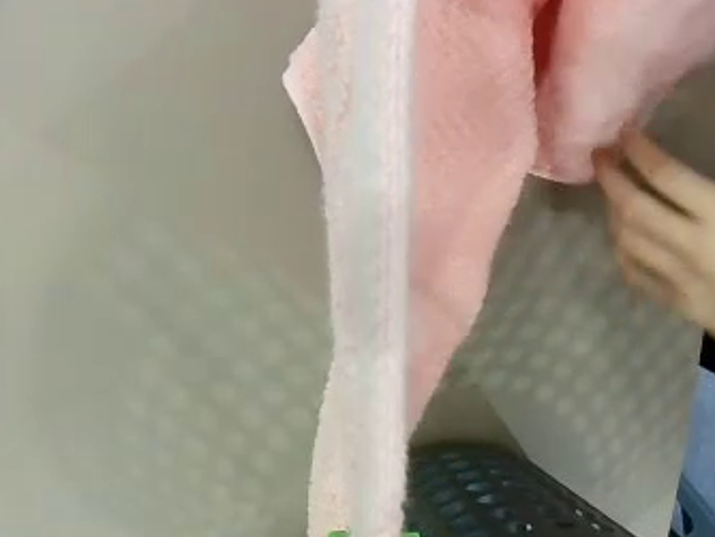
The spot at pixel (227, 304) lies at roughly 47.3 cm from the camera.
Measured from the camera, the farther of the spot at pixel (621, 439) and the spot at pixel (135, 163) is the spot at pixel (621, 439).
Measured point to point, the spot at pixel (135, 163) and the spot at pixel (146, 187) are 1.6 cm apart.
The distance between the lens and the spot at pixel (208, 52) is 44.5 cm.
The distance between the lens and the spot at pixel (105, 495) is 48.1 cm.
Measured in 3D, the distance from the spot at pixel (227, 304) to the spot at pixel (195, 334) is 2.8 cm.
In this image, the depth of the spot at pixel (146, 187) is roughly 45.3 cm.
